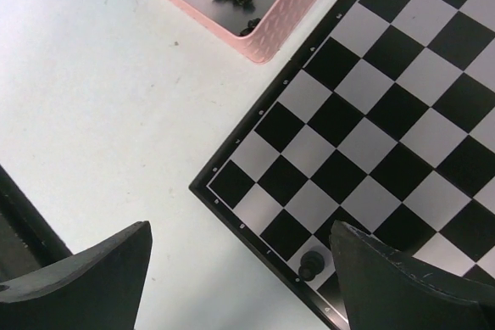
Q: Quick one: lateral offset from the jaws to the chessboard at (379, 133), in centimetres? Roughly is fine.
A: 10 centimetres right, roughly.
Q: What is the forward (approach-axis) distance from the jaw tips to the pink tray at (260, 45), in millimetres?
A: 178 millimetres or so.
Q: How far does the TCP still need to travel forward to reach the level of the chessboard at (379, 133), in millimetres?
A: Roughly 110 millimetres.
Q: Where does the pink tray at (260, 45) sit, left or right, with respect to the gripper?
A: The pink tray at (260, 45)? right.
